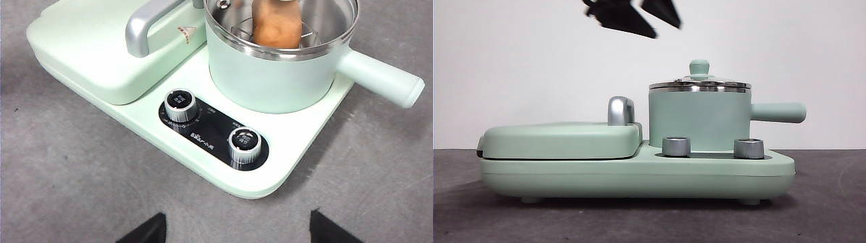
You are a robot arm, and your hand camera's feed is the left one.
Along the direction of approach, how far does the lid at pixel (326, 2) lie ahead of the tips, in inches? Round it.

11in.

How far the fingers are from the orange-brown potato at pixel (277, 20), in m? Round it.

0.26m.

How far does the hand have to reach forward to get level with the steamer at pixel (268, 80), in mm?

220mm in the pointing direction.

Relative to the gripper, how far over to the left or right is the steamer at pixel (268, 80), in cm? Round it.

Roughly 3cm to the right.

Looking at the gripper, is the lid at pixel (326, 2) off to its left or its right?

I'd say right.

